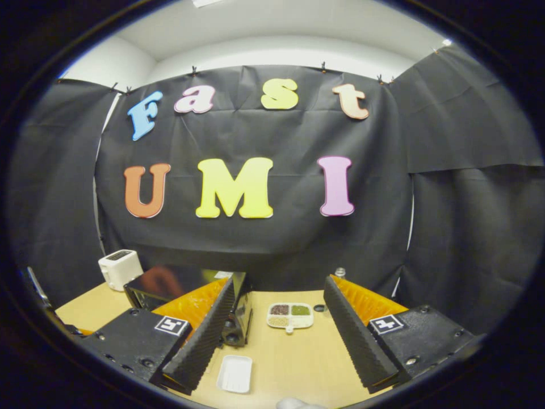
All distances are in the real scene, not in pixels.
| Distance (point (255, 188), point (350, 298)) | 702 mm |
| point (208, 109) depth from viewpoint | 751 mm |
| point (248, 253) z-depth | 765 mm |
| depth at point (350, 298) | 104 mm |
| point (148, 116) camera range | 724 mm |
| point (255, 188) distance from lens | 778 mm |
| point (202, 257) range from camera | 756 mm |
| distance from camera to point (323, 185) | 760 mm |
